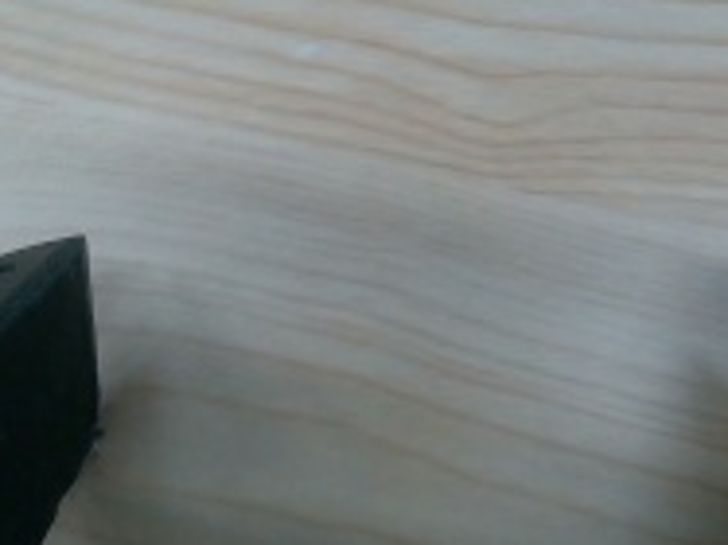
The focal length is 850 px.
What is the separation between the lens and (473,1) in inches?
5.27

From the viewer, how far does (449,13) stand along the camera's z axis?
0.435 ft

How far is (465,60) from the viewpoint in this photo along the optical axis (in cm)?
12.8

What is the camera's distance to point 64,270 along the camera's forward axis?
85mm

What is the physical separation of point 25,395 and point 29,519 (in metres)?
0.012

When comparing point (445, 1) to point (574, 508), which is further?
point (445, 1)

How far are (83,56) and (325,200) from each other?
0.149 feet

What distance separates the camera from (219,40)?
0.425ft

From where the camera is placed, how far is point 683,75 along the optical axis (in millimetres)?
128

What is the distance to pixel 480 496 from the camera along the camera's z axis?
10.5cm

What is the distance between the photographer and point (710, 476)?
10.6cm

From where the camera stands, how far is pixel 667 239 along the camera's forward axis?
118 millimetres

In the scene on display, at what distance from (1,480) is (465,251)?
6.5cm

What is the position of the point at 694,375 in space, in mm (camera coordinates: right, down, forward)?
(42, 13, 110)

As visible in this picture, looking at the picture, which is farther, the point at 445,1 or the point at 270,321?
the point at 445,1

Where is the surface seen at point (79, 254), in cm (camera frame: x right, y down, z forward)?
(-3.0, -0.2, 8.8)

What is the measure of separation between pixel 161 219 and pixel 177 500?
38 millimetres

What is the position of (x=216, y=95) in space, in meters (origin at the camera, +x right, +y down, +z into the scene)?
(-0.022, -0.026, 0.125)

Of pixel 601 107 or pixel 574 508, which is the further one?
pixel 601 107

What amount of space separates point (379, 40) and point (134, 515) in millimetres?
77
